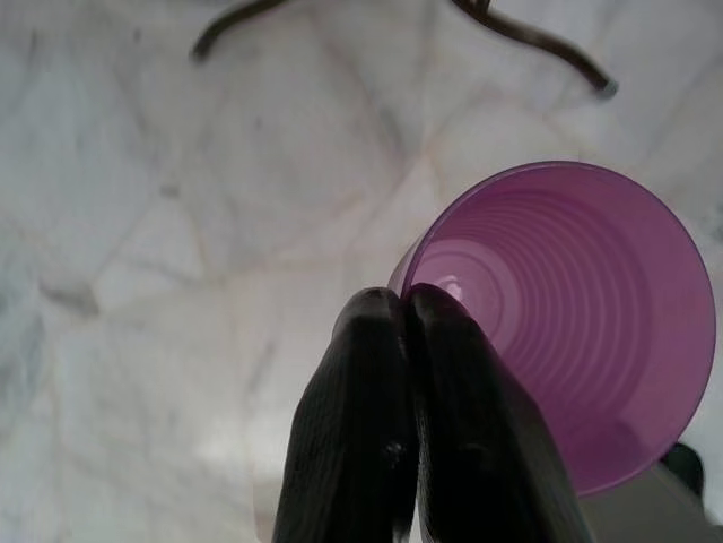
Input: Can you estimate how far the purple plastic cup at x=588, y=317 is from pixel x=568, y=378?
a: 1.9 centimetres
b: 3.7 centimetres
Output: a
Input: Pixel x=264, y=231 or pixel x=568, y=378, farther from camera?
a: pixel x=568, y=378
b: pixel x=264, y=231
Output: b
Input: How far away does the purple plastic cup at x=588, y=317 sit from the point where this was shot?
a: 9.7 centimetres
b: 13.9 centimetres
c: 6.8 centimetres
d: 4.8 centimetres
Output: b
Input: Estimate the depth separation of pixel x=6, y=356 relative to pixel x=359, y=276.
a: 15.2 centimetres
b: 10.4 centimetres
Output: b
